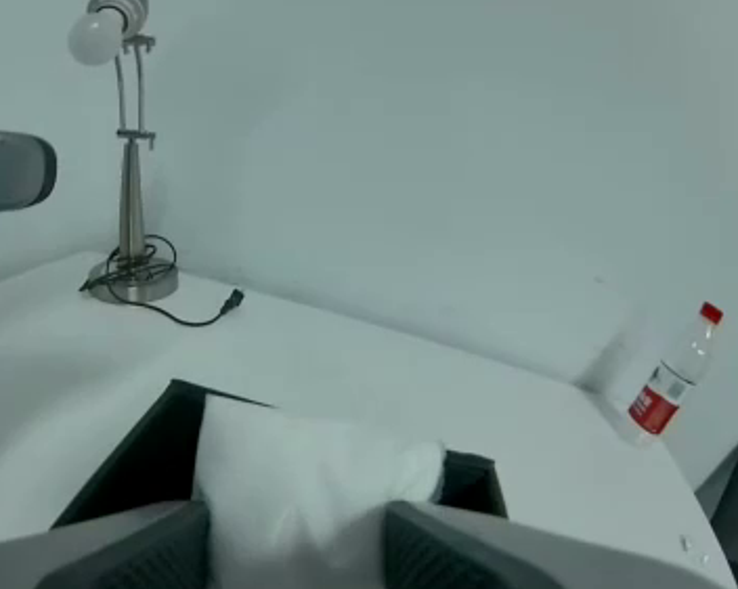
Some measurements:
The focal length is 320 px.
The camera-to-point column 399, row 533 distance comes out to 7.7cm.
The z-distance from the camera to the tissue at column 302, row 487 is 8.6cm.
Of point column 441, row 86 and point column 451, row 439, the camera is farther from point column 441, row 86.
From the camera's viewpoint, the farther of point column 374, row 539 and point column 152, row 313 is point column 152, row 313.
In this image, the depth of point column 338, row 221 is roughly 50.3cm.
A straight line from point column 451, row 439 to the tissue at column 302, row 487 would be 27.9cm long.
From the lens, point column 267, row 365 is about 35.4cm away.
